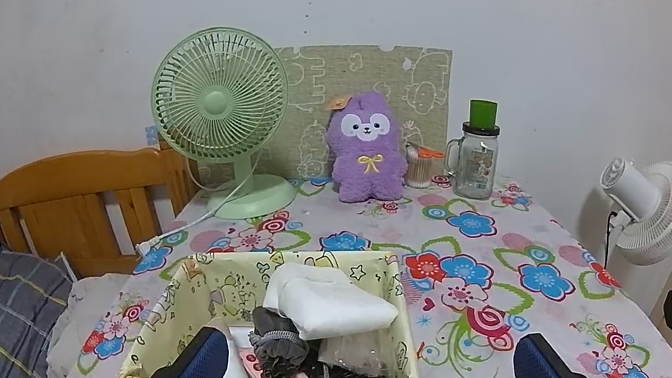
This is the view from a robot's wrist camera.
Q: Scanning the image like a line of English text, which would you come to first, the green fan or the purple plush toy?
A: The green fan.
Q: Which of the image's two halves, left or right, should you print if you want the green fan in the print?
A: Left.
